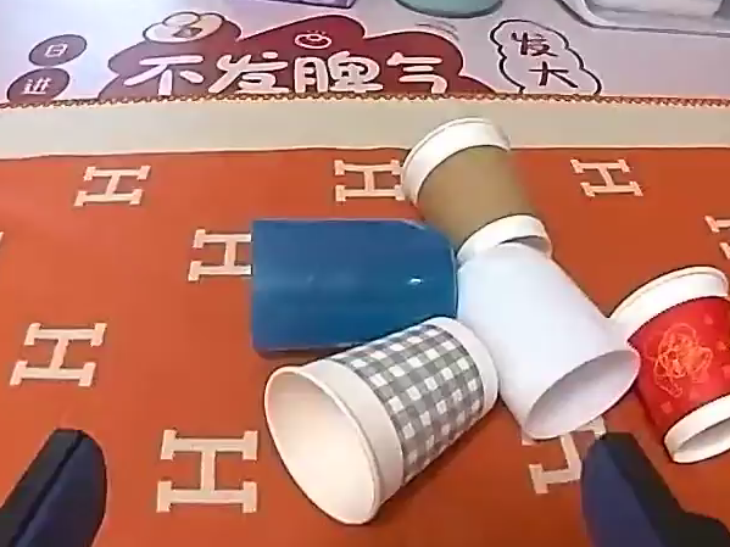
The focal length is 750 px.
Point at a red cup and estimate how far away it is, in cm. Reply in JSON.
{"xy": [690, 362], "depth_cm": 32.3}
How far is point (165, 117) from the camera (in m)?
0.562
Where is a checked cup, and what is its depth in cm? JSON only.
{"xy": [385, 411], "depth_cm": 28.9}
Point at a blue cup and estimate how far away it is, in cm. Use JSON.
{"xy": [349, 283], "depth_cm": 35.7}
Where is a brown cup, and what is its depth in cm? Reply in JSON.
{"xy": [471, 185], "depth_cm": 41.3}
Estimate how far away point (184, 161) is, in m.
0.516
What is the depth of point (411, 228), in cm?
38.5
